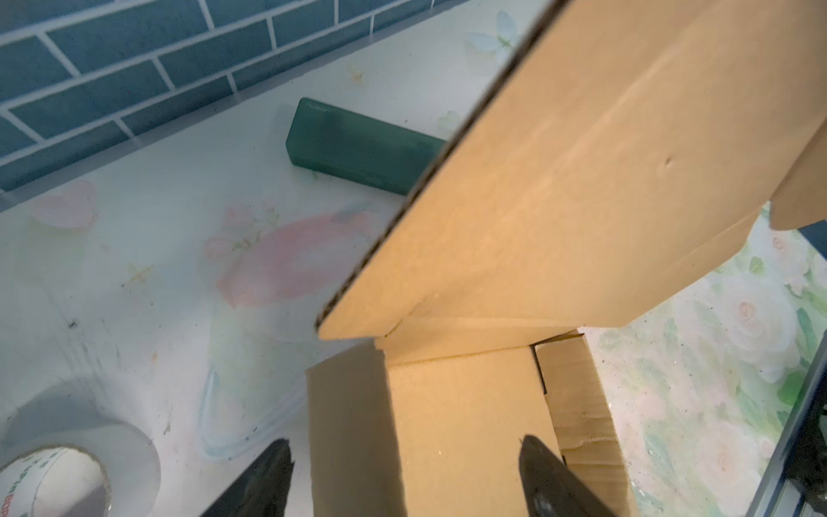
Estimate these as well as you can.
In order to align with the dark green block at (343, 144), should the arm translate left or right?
left
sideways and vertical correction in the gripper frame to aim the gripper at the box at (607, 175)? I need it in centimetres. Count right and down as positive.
[5.3, -7.7]
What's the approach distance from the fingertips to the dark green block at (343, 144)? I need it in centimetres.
29.6
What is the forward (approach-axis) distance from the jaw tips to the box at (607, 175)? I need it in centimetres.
1.5
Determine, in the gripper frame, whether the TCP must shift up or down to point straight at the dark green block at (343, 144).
up
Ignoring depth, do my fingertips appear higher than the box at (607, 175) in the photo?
no
